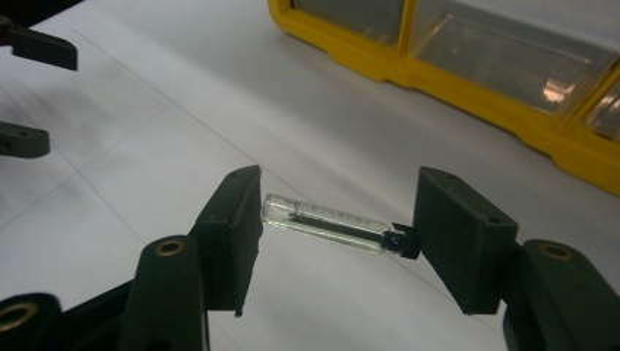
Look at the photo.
- What is the direct line distance between the surface at (439,217) and the surface at (111,155)? (in centimetres) Answer in JSON.
- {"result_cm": 25.6}
- Roughly how far is the surface at (291,306) from the surface at (48,239) in the actual scene? (in centimetres) Answer in JSON.
- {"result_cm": 17.5}
- Where along the depth axis is the surface at (478,256), counting from the camera? (in centimetres) Answer in JSON.
- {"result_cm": 7.1}
- At what distance from the camera does the surface at (291,306) appear? (in centimetres) Answer in JSON.
- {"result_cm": 18.0}
- Does the camera see the surface at (398,329) from a shorter distance than the surface at (439,217)? Answer in JSON.
- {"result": false}
